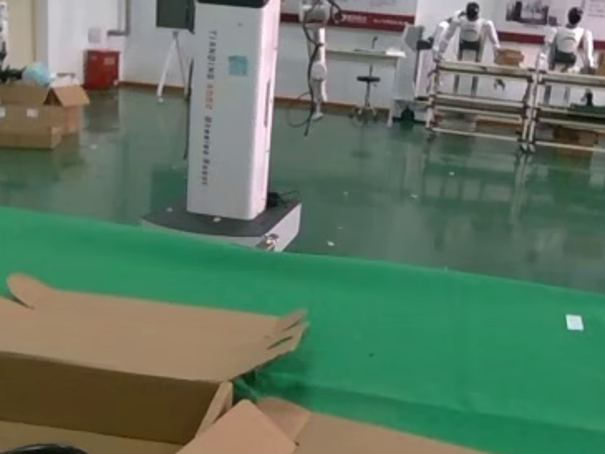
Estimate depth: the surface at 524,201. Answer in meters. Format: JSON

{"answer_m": 4.244}

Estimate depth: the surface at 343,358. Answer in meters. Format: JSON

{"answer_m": 0.588}

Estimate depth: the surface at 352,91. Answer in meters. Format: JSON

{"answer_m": 6.549}

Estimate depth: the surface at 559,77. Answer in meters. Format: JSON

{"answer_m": 5.448}

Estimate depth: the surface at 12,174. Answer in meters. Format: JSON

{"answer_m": 4.116}

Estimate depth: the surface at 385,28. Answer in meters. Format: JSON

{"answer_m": 6.376}

